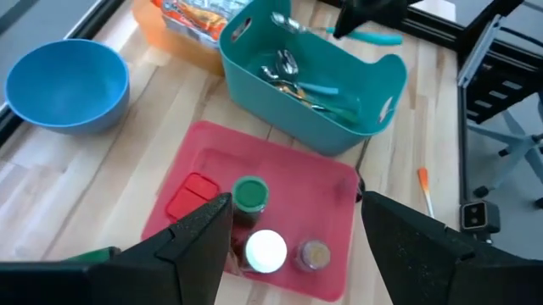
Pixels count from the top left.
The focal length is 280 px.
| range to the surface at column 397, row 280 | 8 cm |
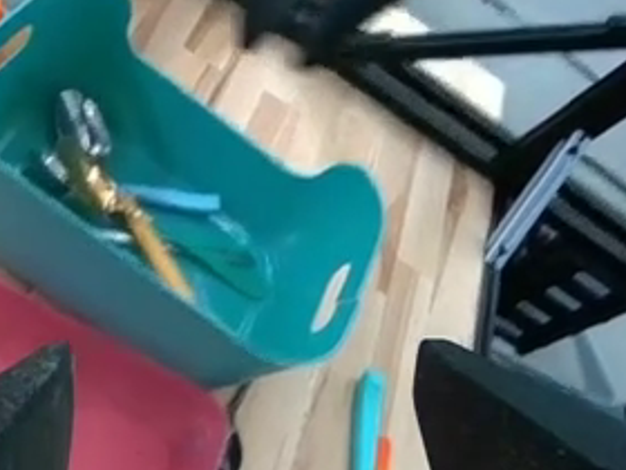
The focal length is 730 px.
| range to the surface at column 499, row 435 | 9 cm |
